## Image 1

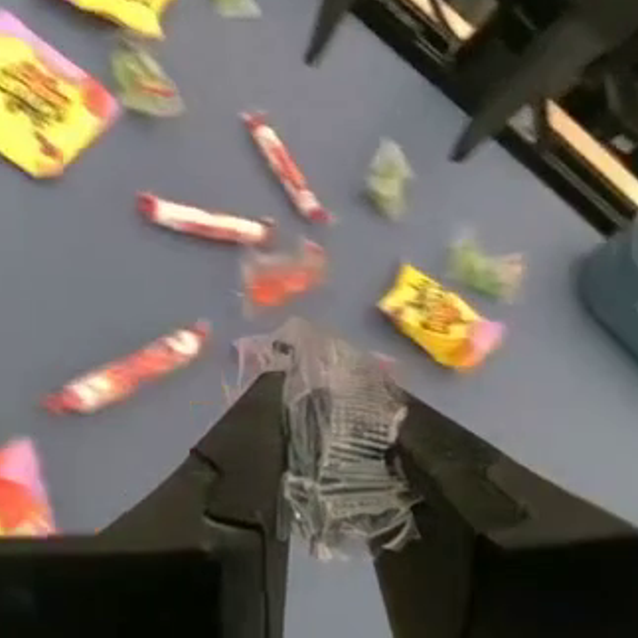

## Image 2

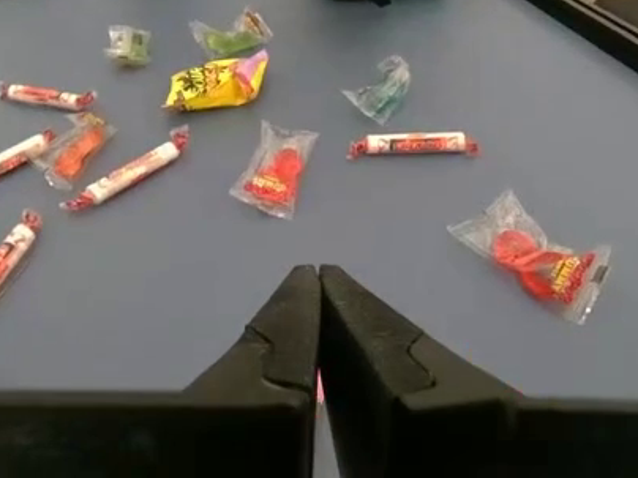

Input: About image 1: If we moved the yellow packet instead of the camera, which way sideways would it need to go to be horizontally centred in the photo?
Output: left
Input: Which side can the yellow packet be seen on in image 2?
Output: left
